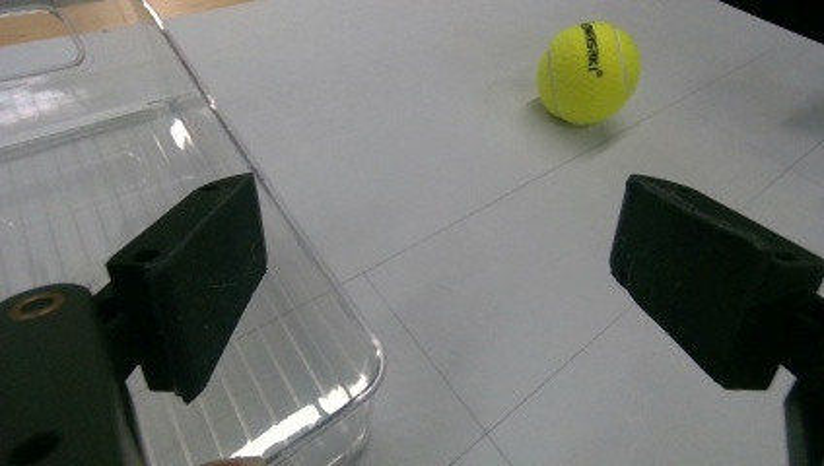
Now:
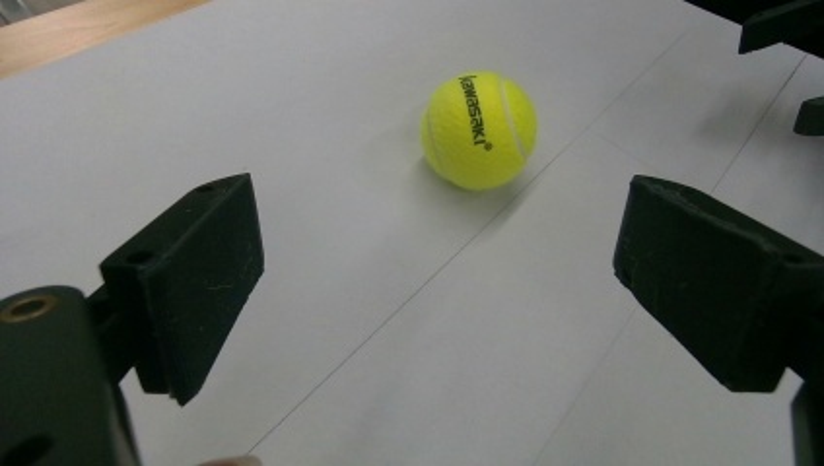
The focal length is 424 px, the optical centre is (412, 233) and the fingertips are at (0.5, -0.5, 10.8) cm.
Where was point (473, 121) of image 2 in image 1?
[589, 52]
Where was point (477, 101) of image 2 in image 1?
[594, 37]
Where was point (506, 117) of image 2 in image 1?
[618, 51]
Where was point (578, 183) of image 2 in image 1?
[666, 137]
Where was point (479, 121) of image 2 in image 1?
[595, 52]
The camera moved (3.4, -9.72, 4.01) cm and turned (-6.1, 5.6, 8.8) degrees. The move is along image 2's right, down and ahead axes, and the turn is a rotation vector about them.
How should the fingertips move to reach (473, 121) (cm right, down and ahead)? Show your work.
Match in image 1: (589, 52)
Lens distortion: small
Corrected for the turn = (589, 52) rotated by (6.1, -5.6, -8.8) degrees = (517, -20)
Disparity in y = -20 − 121 = -141 px
Pixels from centre = -20 − 233 = -253 px
Depth = (focal length × move down − pixels from centre × move ahead) ÷ disparity = (424 × (-9.72) − (-253) × 4.01) ÷ (-141) = (-4121.28 − (-1014.53)) ÷ (-141) = -3106.75 ÷ (-141) = 22.0 cm
Right of the camera = (x − centre x) × depth ÷ focal length = (473 − 412) × 22.0 ÷ 424 = 3.2 cm
Down from the camera = (y − centre y) × depth ÷ focal length = (121 − 233) × 22.0 ÷ 424 = -5.8 cm
Offset = (right, down, depth) − fingertips = (3.2, -5.8, 22.0) − (0.5, -0.5, 10.8) = (2.7, -5.3, 11.2) cm
Would closing now pinch that exact spot? no
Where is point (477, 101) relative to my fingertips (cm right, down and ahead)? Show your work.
Match in image 1: (594, 37)
Lens distortion: small
Corrected for the turn = (594, 37) rotated by (6.1, -5.6, -8.8) degrees = (520, -37)
Disparity in y = -37 − 101 = -138 px
Pixels from centre = -37 − 233 = -270 px
Depth = (focal length × move down − pixels from centre × move ahead) ÷ disparity = (424 × (-9.72) − (-270) × 4.01) ÷ (-138) = (-4121.28 − (-1082.7)) ÷ (-138) = -3038.58 ÷ (-138) = 22.0 cm
Right of the camera = (x − centre x) × depth ÷ focal length = (477 − 412) × 22.0 ÷ 424 = 3.4 cm
Down from the camera = (y − centre y) × depth ÷ focal length = (101 − 233) × 22.0 ÷ 424 = -6.8 cm
Offset = (right, down, depth) − fingertips = (3.4, -6.8, 22.0) − (0.5, -0.5, 10.8) = (2.9, -6.3, 11.2) cm
Would closing now pinch that exact spot? no
